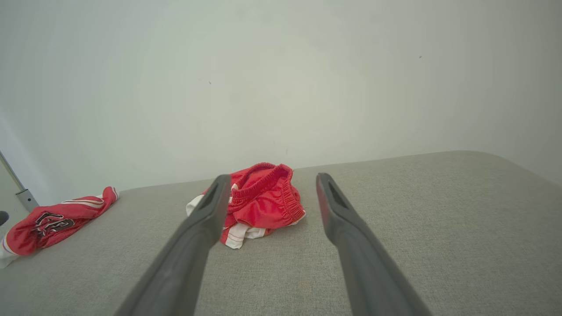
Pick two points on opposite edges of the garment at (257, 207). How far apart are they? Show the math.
Real span ≈ 11.2 cm
Endpoints: (243, 170), (267, 234)
Span in pixels = √((267 − 243)² + (234 − 170)²) = 68 px
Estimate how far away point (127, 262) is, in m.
0.326
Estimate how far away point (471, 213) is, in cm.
27.7
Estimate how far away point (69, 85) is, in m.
0.737
